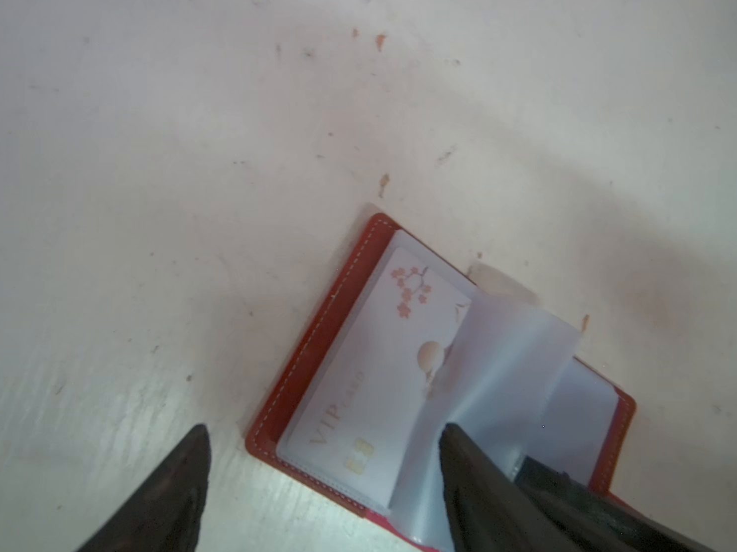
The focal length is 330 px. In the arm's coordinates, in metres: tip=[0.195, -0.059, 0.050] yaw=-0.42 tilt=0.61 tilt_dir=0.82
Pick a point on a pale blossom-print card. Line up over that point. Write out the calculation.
Pale blossom-print card: at (346, 440)
Spot straight below the gripper: (298, 401)
Offset right in the image: about 0.021 m
Offset up in the image: about -0.016 m
Image right, in the arm's axes = (cos(yaw), sin(yaw)) = (cos(-0.42), sin(-0.42)) = (0.913, -0.408)
Image up, in the arm's axes = (-sin(yaw), cos(yaw)) = (0.408, 0.913)
Move = offset right * image right + offset up * image up = 0.021 * (0.913, -0.408) + (-0.016) * (0.408, 0.913) = (0.013, -0.023) m
Goal = tip + move = (0.195, -0.059) + (0.013, -0.023) = (0.208, -0.082) m
Length of the move = sqrt(0.013^2 + (-0.023)^2) = 0.026 m
Lined up before moving (within 0.02 m)? 0.026 >= 0.02, so no
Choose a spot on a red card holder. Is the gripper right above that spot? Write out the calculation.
Red card holder: at (320, 334)
Spot straight below the gripper: (298, 401)
Offset right in the image: about 0.010 m
Offset up in the image: about 0.025 m
Image right, in the arm's axes = (cos(yaw), sin(yaw)) = (cos(-0.42), sin(-0.42)) = (0.913, -0.408)
Image up, in the arm's axes = (-sin(yaw), cos(yaw)) = (0.408, 0.913)
Move = offset right * image right + offset up * image up = 0.010 * (0.913, -0.408) + 0.025 * (0.408, 0.913) = (0.019, 0.019) m
Goal = tip + move = (0.195, -0.059) + (0.019, 0.019) = (0.214, -0.040) m
Length of the move = sqrt(0.019^2 + 0.019^2) = 0.027 m
Lined up (within 0.02 m)? 0.027 >= 0.02, so no
